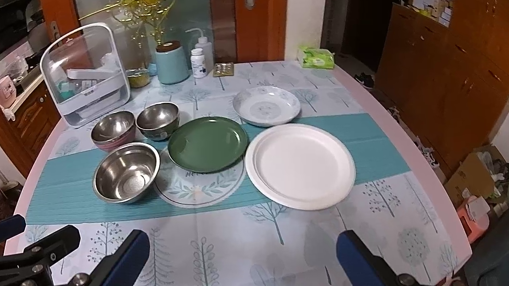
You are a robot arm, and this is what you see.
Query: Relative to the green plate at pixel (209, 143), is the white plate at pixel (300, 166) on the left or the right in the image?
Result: right
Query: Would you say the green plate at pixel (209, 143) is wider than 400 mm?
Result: No.
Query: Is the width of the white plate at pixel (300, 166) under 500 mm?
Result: Yes.
